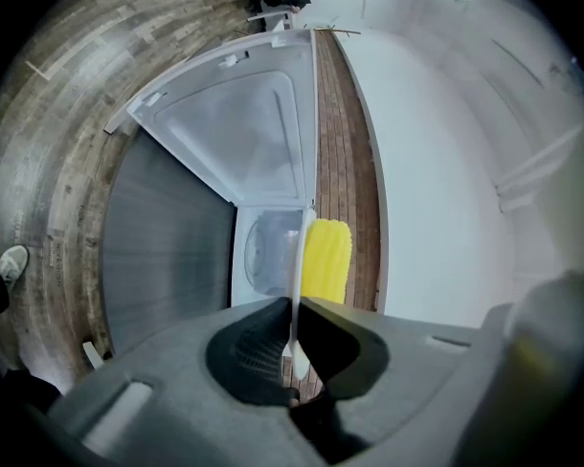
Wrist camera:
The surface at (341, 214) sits 0.86 metres from the camera.
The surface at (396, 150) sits 0.72 metres from the camera.
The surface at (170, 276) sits 0.22 metres from the camera.
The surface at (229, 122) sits 0.15 metres from the camera.
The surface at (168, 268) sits 0.22 metres from the camera.
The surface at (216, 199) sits 0.35 metres from the camera.
